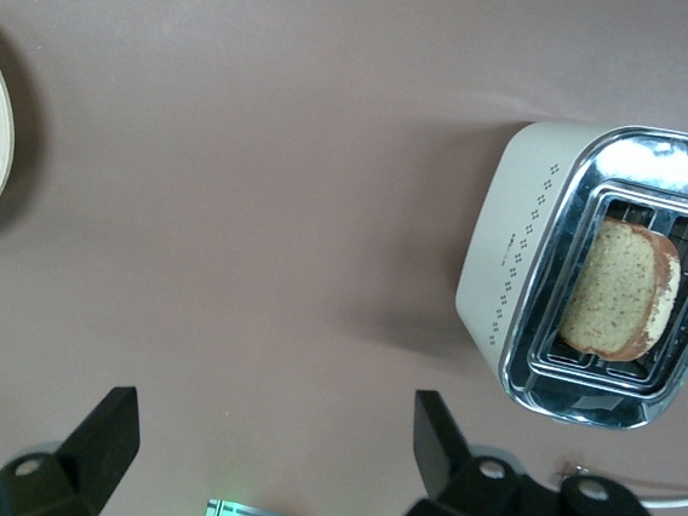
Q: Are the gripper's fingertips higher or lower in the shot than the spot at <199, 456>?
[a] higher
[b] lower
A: [a]
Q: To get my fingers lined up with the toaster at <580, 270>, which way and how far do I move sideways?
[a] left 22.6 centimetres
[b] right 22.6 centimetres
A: [b]
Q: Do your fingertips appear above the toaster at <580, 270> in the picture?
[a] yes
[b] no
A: [b]
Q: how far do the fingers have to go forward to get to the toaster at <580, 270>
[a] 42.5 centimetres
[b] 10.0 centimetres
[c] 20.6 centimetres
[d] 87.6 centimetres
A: [c]
